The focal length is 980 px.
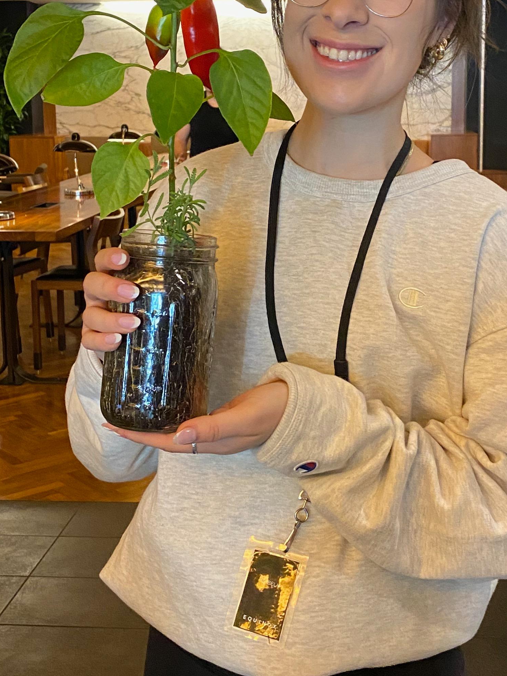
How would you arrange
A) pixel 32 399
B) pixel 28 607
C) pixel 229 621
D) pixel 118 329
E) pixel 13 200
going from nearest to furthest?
pixel 118 329, pixel 229 621, pixel 28 607, pixel 32 399, pixel 13 200

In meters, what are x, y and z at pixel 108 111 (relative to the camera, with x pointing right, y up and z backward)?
(-2.15, 3.37, -14.58)

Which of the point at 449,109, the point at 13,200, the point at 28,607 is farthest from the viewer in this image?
the point at 449,109

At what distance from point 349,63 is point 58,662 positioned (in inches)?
86.3

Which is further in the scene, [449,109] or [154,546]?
[449,109]

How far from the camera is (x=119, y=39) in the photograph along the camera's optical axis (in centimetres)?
1377

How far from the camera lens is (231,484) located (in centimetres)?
94

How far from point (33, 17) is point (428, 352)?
46 centimetres

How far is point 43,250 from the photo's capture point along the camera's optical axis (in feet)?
21.9

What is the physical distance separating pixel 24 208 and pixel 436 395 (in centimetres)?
544

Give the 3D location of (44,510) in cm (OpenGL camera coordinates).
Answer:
(-76, -62, -376)

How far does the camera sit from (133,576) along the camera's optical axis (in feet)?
3.33

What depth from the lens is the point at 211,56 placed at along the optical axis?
2.54 ft

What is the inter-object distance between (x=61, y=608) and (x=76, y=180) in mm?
4653

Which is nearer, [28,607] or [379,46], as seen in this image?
[379,46]

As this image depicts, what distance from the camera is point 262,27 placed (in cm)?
1401

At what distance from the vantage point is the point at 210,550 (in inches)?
37.0

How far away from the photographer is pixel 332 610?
91 cm

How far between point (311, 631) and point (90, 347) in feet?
1.06

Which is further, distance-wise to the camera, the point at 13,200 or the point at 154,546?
the point at 13,200

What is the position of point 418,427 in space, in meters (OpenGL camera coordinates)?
(0.15, -0.08, -0.87)

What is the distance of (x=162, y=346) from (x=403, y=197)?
0.29 m

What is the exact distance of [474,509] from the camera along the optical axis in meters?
0.85
